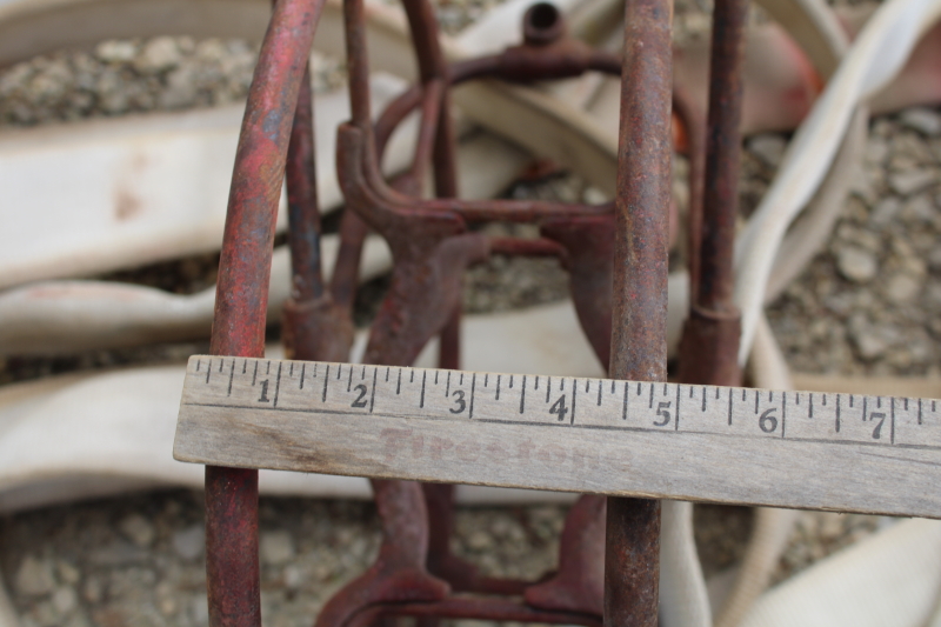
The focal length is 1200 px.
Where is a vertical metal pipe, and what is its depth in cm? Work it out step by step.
Position in the image: (302, 201)
Endpoints: (305, 69), (305, 300)
Span in the image = 300 − 69 = 231 px
Real span ≈ 7.2 cm
Depth = focal length × real span / span in the image = 1200 × 7.2 / 231 = 37.4 cm
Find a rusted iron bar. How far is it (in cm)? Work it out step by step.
Position in the image: (476, 612)
Endpoints: (361, 612), (596, 617)
Span in the image = √((596 − 361)² + (617 − 612)²) = 235 px
Real span ≈ 7.3 cm
Depth = focal length × real span / span in the image = 1200 × 7.3 / 235 = 37.3 cm
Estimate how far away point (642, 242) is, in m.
0.295
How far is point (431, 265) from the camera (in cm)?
39.3
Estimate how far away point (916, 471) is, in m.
0.287
